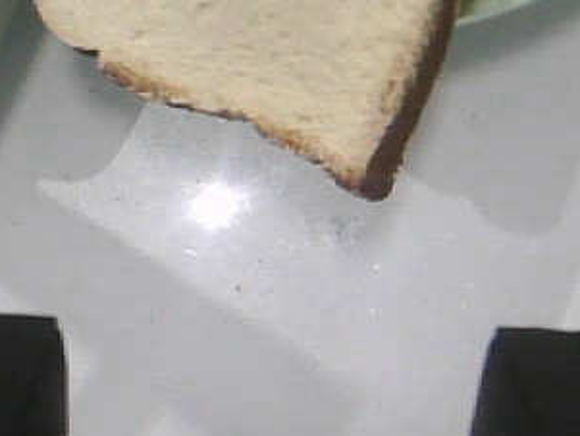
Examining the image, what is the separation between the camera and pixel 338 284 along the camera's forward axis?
0.894ft

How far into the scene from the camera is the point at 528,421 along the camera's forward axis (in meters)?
0.095

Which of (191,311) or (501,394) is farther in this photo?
(191,311)

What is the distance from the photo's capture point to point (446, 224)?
26.0 centimetres

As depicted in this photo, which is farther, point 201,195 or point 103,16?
point 201,195

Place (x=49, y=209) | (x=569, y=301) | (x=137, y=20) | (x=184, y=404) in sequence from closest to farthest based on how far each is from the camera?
(x=569, y=301)
(x=137, y=20)
(x=184, y=404)
(x=49, y=209)

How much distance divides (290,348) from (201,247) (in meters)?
0.044

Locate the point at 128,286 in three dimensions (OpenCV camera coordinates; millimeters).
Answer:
(-52, 22, 306)

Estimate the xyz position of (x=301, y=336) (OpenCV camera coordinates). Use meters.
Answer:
(0.003, 0.034, 0.276)

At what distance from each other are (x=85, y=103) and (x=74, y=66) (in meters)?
0.015

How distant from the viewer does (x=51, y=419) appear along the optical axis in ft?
0.340

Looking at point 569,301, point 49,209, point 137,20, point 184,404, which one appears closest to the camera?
point 569,301

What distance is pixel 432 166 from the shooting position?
10.38 inches

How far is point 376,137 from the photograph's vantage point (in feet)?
0.739

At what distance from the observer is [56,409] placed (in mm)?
107

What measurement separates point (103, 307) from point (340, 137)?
0.387 feet

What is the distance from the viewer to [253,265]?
0.286 metres

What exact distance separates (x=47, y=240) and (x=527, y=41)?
0.563 ft

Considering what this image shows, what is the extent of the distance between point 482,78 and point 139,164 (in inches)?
4.58

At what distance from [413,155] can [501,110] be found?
27 millimetres

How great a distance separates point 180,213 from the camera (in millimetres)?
301

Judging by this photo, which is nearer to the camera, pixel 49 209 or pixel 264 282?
pixel 264 282

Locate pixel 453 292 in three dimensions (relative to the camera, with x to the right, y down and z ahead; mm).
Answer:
(44, 20, 256)
